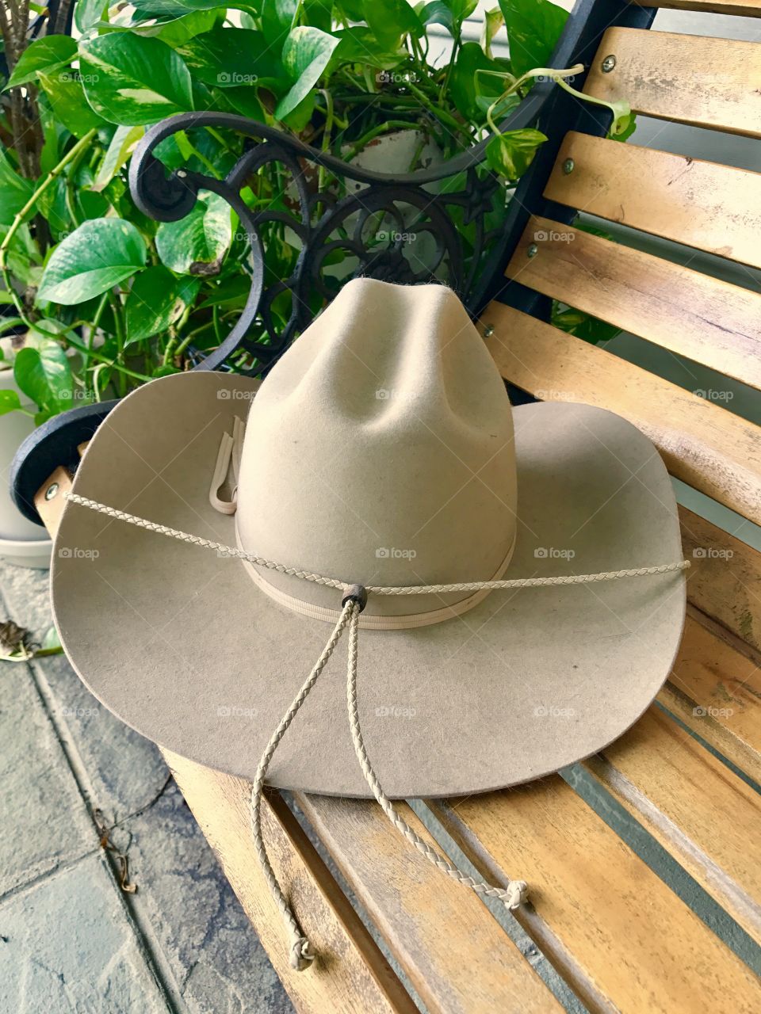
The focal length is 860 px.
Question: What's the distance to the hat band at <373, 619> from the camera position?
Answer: 48.2 centimetres

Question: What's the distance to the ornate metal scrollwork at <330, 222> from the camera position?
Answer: 63.2 centimetres

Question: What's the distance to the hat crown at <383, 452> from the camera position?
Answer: 44.1 centimetres

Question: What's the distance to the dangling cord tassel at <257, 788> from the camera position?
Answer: 42.9 centimetres

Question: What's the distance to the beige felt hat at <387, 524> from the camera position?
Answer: 45.2 centimetres

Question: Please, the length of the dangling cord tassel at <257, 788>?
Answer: 18.2 centimetres

